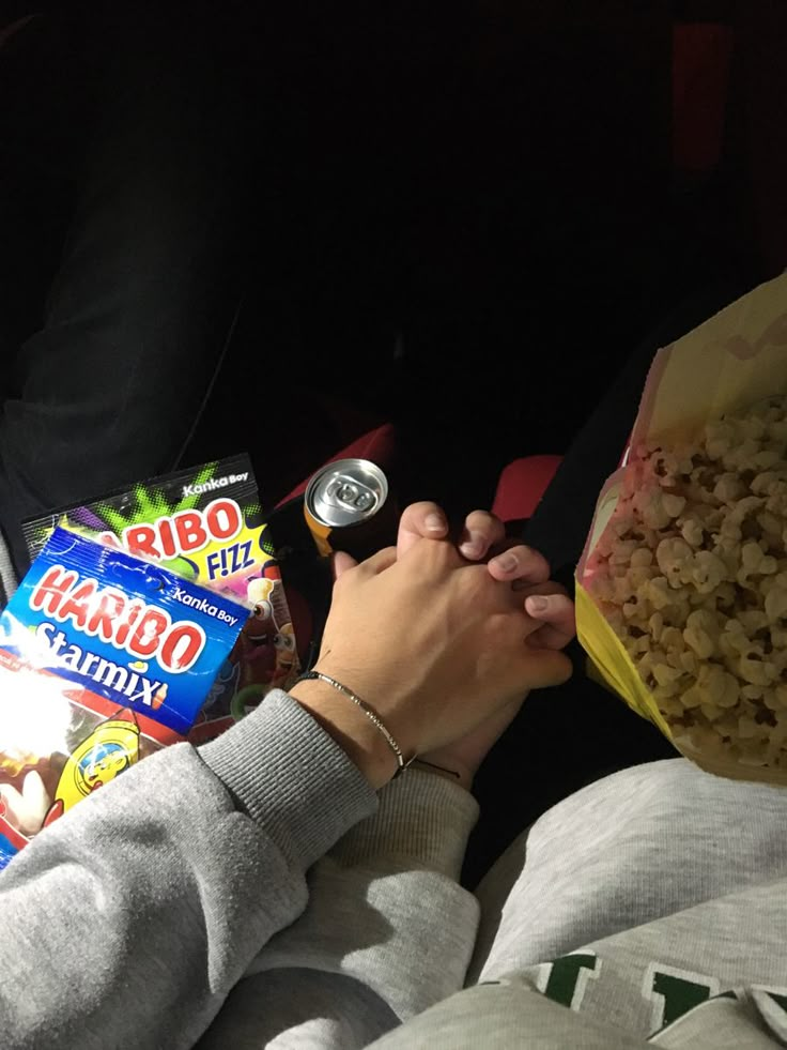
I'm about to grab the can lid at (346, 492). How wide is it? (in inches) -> 2.3 in.
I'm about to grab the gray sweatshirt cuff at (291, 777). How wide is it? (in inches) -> 3.4 in.
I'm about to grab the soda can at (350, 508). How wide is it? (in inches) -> 2.7 in.
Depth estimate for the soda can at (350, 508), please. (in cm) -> 86.4 cm.
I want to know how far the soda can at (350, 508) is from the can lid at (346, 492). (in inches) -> 0.6 in.
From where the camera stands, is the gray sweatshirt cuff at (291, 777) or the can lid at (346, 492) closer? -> The gray sweatshirt cuff.
